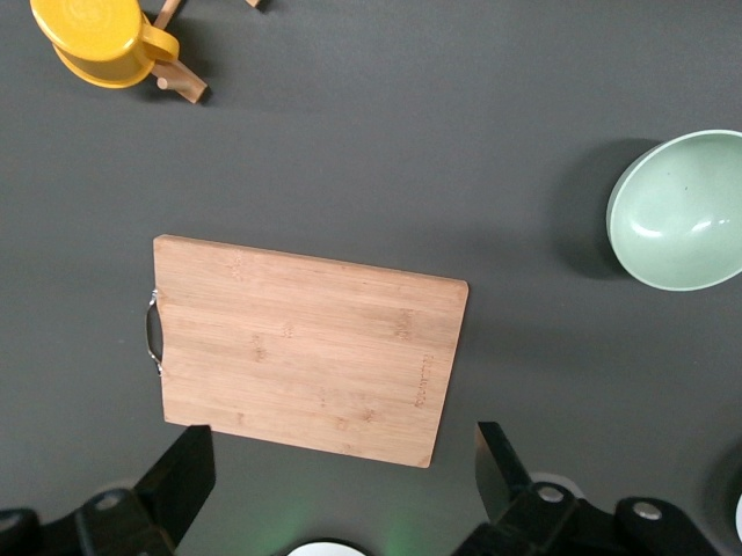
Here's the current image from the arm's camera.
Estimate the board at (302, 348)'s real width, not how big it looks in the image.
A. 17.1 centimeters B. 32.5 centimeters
B.
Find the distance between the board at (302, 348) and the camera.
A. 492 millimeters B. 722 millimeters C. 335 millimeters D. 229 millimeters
A.
